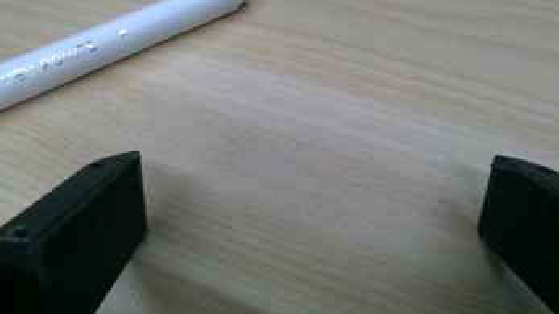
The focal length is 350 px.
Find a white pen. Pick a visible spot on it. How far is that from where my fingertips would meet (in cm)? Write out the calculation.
Where the fingertips would meet: pixel (304, 158), depth ~ 11.2 cm
White pen: pixel (5, 84), depth ~ 10.8 cm
Forward = object depth - fingertip depth = 10.8 - 11.2 = -0.4 cm
Right of the fingertips ~ -9.3 cm
Down from the fingertips ~ -2.3 cm
Total distance = sqrt(forward**2 + right**2 + down**2) = sqrt((-0.4)**2 + (-9.3)**2 + (-2.3)**2) = 9.6 cm
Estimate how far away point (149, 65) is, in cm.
12.4
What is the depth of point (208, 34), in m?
0.130
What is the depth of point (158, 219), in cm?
9.8
